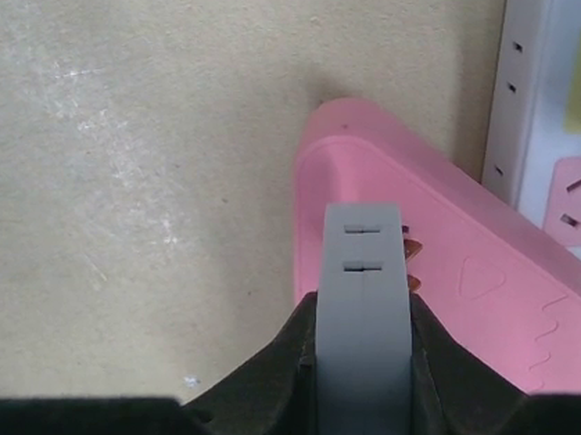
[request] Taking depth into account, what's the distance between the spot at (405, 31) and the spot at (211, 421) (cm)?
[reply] 15.1 cm
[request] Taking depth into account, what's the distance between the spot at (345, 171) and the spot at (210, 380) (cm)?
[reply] 13.0 cm
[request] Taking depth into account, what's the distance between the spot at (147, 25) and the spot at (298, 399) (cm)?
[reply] 13.6 cm
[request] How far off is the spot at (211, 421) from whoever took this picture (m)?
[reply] 0.076 m
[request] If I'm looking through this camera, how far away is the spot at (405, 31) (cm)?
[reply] 19.1 cm
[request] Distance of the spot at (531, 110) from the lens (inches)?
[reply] 6.8 in
